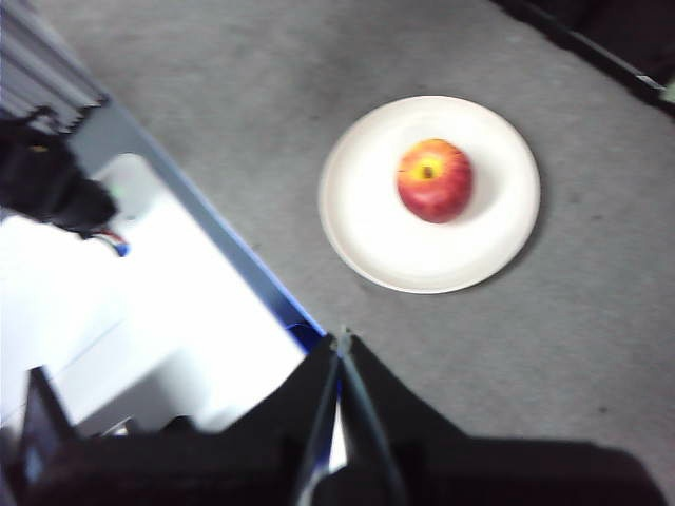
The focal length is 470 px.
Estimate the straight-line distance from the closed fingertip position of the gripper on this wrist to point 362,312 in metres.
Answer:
0.322

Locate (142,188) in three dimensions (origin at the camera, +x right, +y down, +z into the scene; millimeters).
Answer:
(-232, -72, 545)

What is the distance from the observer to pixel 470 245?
0.442 meters

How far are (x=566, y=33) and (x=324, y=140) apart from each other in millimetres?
261

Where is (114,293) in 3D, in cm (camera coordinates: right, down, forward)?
(-24.8, 4.5, 51.1)

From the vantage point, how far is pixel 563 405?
394mm

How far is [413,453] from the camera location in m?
0.063

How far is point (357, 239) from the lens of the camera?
1.528 ft

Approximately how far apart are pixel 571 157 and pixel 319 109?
263 mm

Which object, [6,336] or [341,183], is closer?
[341,183]

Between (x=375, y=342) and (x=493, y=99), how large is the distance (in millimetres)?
271

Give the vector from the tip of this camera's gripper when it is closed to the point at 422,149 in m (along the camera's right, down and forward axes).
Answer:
(0.067, -0.116, 0.283)

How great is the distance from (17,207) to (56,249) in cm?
13.7

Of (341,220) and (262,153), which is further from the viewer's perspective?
(262,153)

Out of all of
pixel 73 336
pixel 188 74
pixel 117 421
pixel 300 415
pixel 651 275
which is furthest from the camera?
pixel 188 74

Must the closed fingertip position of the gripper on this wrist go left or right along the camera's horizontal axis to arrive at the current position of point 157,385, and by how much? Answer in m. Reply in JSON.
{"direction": "left", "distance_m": 0.186}

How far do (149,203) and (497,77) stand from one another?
15.72 inches

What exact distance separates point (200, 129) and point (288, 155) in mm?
117

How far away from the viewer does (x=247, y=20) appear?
583 millimetres

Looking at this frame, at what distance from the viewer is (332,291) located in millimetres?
465

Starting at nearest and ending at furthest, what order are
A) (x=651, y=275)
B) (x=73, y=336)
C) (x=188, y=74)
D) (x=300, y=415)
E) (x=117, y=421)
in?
1. (x=300, y=415)
2. (x=651, y=275)
3. (x=117, y=421)
4. (x=73, y=336)
5. (x=188, y=74)

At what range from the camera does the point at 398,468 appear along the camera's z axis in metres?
0.070

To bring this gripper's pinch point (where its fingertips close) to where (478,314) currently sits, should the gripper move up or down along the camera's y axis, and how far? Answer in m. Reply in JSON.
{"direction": "down", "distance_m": 0.031}

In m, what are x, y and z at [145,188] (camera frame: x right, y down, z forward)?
(-0.229, -0.072, 0.544)

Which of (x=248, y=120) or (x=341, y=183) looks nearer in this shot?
(x=341, y=183)

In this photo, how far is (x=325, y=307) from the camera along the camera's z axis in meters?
0.462

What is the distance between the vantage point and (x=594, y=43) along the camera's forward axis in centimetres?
45.4
